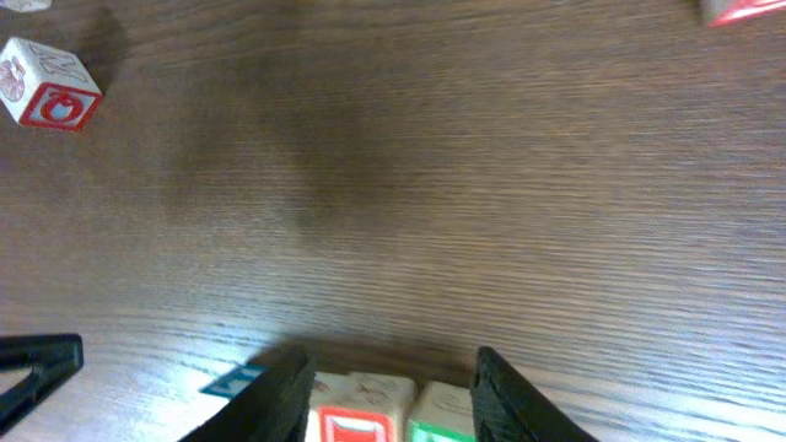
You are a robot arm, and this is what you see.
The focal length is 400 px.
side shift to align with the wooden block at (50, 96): left 17.6 centimeters
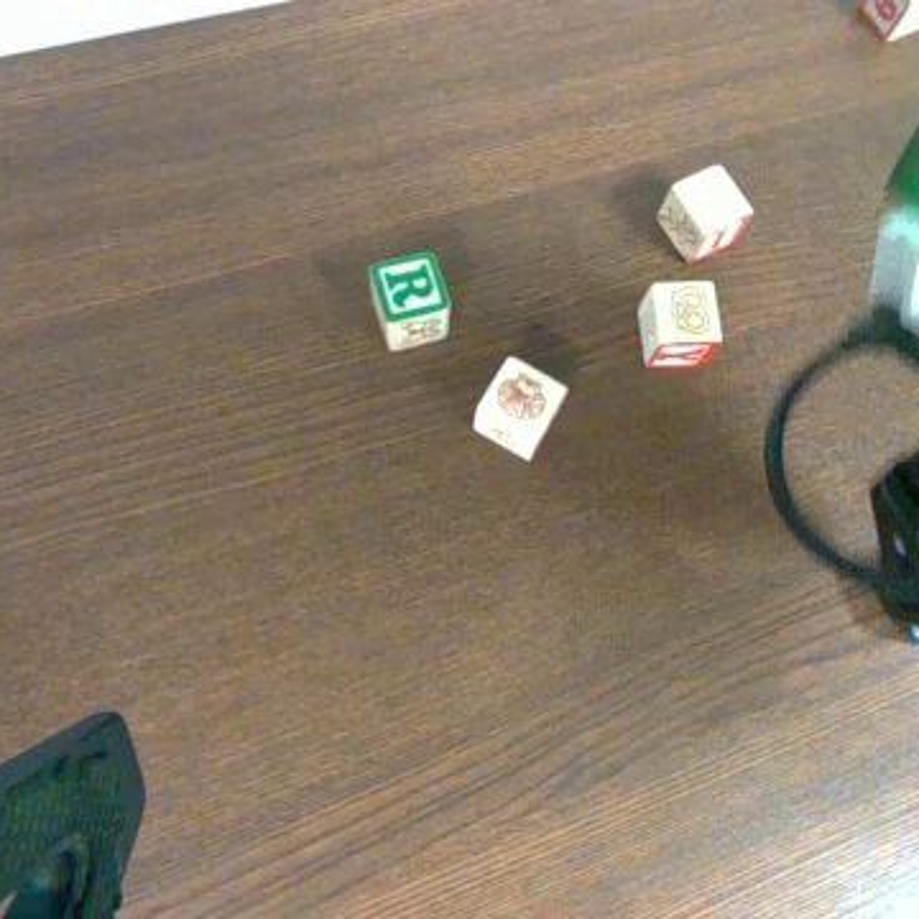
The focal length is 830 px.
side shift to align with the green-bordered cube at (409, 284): left 6.3 centimeters
